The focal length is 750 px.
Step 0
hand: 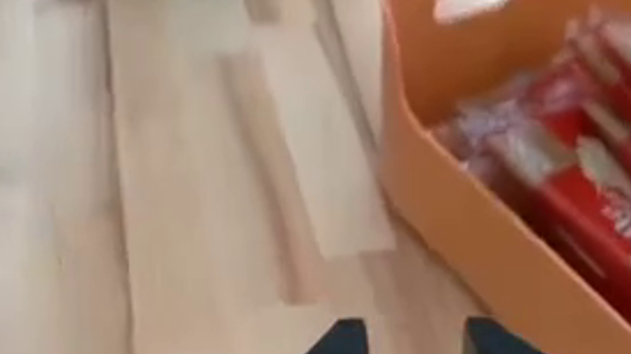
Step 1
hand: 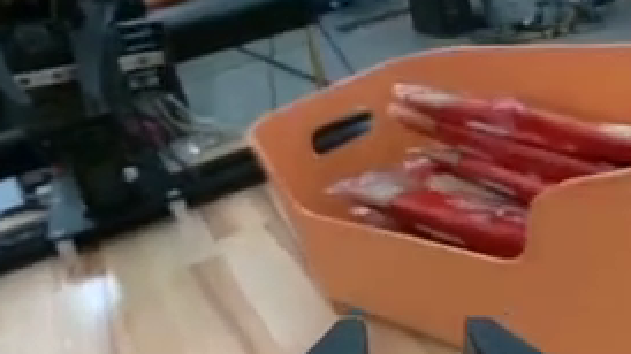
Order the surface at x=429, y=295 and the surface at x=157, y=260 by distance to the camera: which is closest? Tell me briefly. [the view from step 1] Looks like the surface at x=429, y=295.
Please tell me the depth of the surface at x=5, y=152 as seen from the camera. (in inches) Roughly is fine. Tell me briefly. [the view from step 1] Roughly 34in from the viewpoint.
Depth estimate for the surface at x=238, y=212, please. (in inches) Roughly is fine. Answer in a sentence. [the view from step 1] Its depth is about 27in.
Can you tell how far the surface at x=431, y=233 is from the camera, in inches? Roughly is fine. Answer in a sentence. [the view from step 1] The surface at x=431, y=233 sits about 15in away.
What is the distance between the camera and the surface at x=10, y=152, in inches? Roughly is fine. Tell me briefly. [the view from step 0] Maybe 16in.
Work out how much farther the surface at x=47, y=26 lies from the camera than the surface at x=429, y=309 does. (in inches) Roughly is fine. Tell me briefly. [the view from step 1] 6in.
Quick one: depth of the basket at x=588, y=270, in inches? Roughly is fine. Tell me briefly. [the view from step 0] Estimated at 12in.
